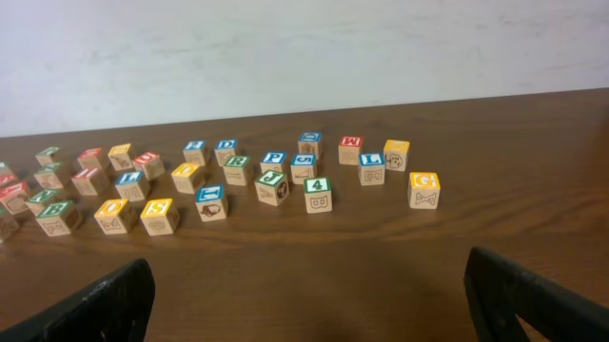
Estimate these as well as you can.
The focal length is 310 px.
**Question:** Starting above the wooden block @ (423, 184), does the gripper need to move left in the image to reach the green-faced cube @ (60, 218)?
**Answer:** yes

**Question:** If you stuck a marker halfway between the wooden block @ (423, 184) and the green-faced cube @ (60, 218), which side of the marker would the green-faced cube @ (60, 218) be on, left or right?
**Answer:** left

